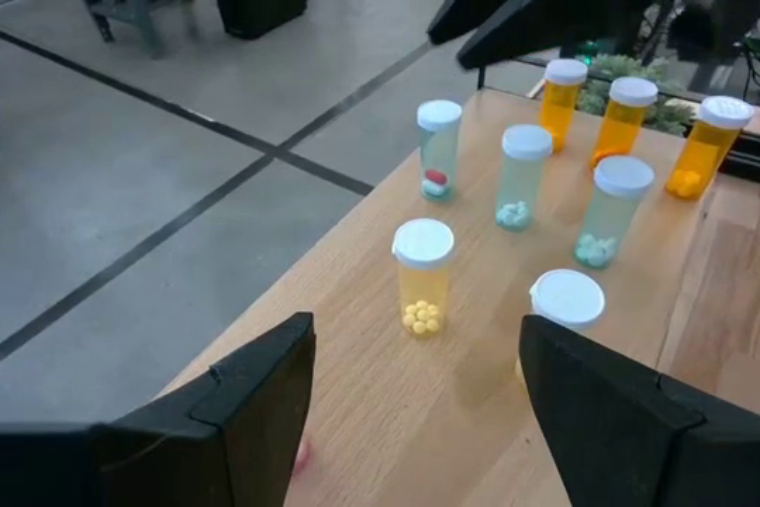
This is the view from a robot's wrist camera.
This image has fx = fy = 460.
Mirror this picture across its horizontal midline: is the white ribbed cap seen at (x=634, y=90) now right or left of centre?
Right.
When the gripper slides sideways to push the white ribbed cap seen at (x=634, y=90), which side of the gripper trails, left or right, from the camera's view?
Left.
